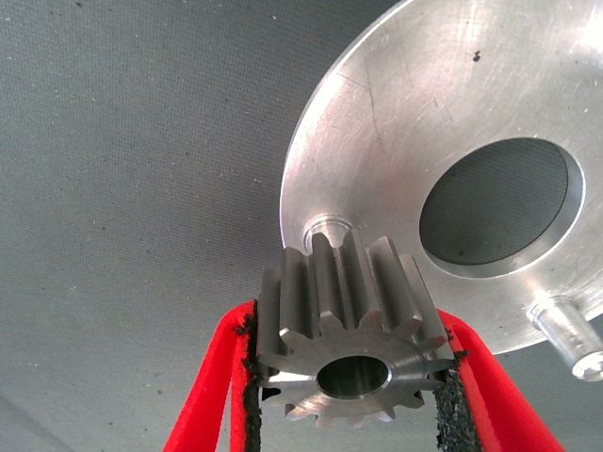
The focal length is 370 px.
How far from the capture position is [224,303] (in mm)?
140

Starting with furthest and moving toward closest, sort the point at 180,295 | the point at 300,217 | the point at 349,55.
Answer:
1. the point at 180,295
2. the point at 300,217
3. the point at 349,55

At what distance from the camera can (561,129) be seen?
0.338 feet

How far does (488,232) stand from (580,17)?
6.5cm

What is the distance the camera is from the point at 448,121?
10.1 centimetres

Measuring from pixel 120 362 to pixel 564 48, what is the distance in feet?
0.62

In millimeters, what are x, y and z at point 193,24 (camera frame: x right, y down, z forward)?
(-28, -51, 90)

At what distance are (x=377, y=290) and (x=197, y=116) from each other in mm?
68

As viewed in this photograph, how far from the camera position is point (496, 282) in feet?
0.43

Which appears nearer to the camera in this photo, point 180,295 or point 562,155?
point 562,155

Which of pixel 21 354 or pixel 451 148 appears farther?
pixel 21 354

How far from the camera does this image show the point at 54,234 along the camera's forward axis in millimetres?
121

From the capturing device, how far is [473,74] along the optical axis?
0.310 ft

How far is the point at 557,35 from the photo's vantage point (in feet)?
0.30

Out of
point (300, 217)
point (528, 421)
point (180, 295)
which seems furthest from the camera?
point (180, 295)

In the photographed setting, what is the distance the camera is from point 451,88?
9.6 cm

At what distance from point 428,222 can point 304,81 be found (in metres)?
0.06

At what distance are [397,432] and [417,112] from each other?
6.65 inches

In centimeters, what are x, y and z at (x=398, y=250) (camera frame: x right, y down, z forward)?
(3.0, 0.7, 12.3)

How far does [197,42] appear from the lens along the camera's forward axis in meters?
0.09

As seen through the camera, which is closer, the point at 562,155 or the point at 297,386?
the point at 297,386

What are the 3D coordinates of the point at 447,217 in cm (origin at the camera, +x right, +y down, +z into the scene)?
(4.6, -0.4, 12.2)

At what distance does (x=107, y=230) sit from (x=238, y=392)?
8.1 centimetres
